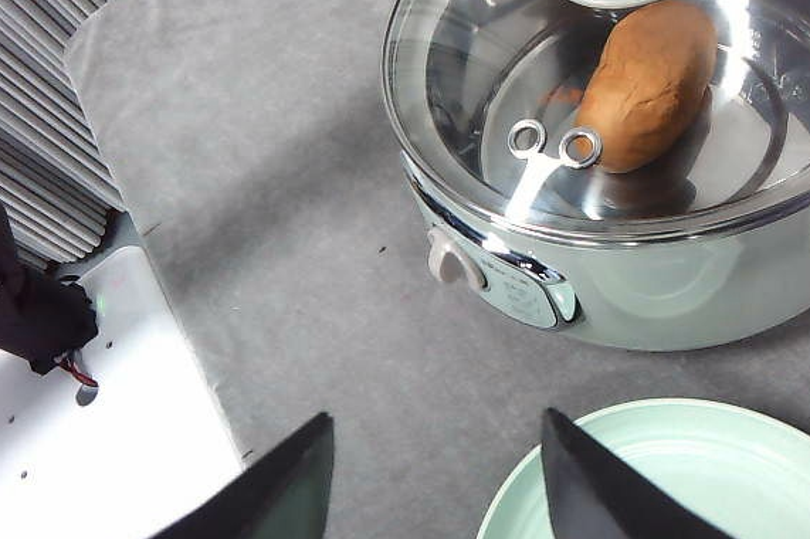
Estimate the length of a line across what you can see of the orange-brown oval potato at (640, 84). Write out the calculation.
True size ~ 5.4 cm
Edge pixels: (599, 66), (698, 109)
Size in the image = sqrt((698 - 599)**2 + (109 - 66)**2) = 108 px
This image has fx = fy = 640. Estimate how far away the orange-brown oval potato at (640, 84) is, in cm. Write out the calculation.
Depth = focal length * true size / size in the image = 640 * 5.4 / 108 = 32.0 cm
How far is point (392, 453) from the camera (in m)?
0.377
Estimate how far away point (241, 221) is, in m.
0.495
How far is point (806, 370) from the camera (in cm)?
32.4
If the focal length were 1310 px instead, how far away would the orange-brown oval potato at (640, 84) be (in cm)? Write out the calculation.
Depth = focal length * true size / size in the image = 1310 * 5.4 / 108 = 65.5 cm
